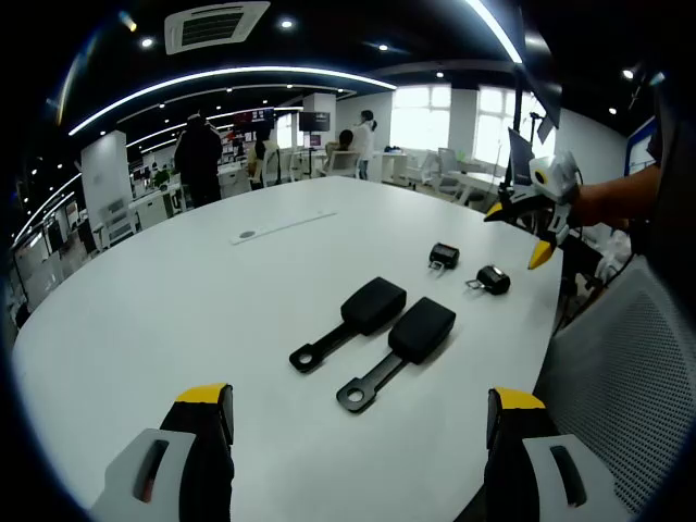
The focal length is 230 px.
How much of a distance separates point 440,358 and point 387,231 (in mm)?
351

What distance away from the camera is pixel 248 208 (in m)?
0.717

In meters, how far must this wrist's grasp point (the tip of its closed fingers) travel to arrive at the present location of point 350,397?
0.093

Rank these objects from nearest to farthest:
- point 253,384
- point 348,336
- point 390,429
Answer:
point 390,429, point 253,384, point 348,336

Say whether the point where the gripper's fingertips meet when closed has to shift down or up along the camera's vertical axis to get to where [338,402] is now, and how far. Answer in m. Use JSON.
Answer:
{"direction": "down", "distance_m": 0.054}

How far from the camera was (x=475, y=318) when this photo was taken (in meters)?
0.281

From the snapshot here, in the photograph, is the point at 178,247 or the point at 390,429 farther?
the point at 178,247

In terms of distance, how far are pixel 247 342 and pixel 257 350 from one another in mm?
20

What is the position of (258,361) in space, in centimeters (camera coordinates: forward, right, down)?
(22.2, -10.9, 8.9)

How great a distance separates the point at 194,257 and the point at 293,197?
48.0 centimetres

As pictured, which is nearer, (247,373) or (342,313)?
(247,373)

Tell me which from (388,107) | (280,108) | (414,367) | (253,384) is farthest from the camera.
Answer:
(280,108)

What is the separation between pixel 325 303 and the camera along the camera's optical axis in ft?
1.004

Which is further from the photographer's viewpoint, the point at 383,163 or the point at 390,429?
the point at 383,163

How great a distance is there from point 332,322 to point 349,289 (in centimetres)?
7.0

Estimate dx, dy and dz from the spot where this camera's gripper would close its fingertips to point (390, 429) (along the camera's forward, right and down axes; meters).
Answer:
(0.051, 0.024, 0.070)

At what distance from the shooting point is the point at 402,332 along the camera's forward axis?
0.233 m

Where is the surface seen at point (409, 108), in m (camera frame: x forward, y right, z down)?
(4.015, 1.130, -3.801)

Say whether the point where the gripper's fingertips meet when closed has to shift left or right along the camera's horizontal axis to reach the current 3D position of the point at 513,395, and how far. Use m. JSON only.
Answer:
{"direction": "right", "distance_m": 0.068}

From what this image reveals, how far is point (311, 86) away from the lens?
410.8 cm

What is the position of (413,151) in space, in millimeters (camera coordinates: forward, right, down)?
(4259, 1168, -2696)

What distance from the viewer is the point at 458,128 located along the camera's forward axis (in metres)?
3.495

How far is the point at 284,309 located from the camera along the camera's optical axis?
294mm

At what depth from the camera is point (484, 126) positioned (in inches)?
123.50

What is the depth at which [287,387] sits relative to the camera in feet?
0.653

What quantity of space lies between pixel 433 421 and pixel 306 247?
37.5cm

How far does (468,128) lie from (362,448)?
4.870 metres
